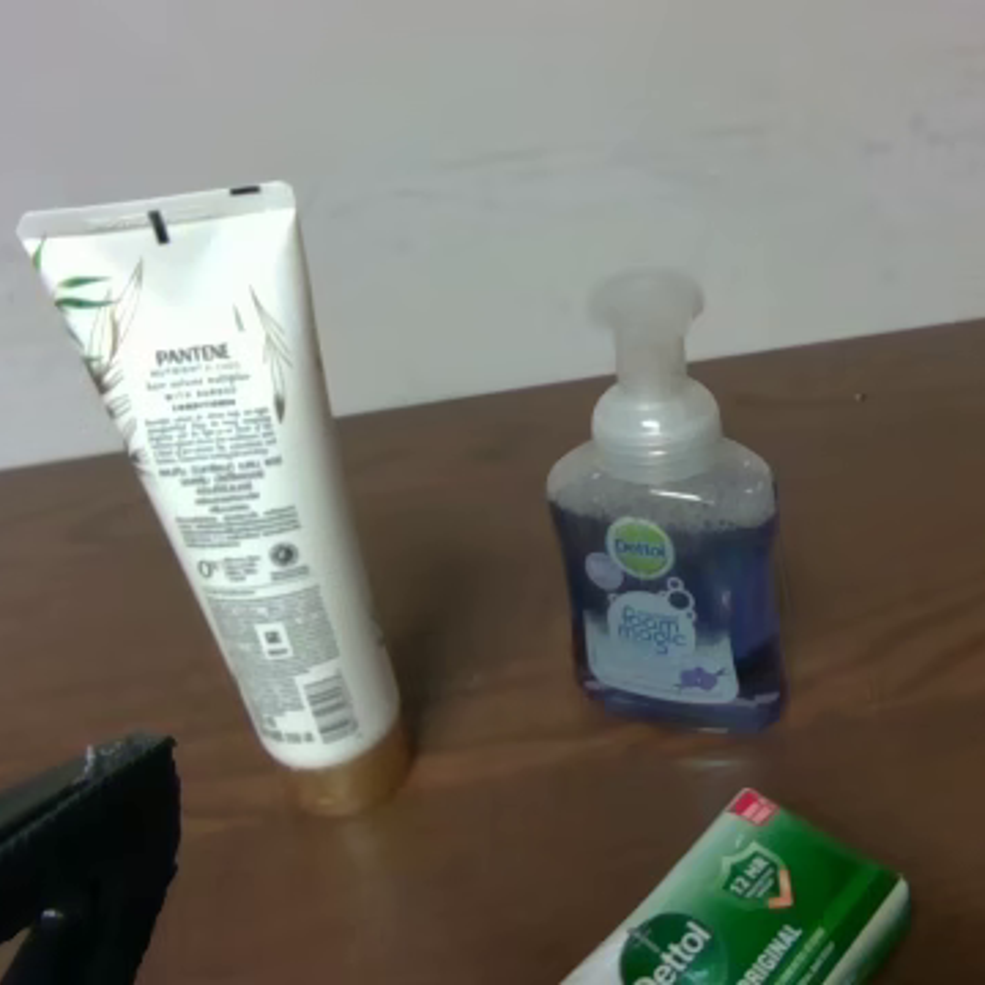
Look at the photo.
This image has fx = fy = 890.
My fingers vs the white tube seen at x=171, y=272: how far apart, left to right? No need to be exact.
=> left: 11 centimeters
My fingers vs the green packet: how far apart, left to right? No need to be exact.
=> right: 4 centimeters
depth of the green packet
No need to be exact.
=> 22 centimeters
How far do you have to raise or lower the gripper, in its own frame, to point straight at the green packet? No need to be exact.
=> down: 12 centimeters
Quick check: fingertips to the white tube, along the approach axis, how far? No need to be exact.
=> 16 centimeters
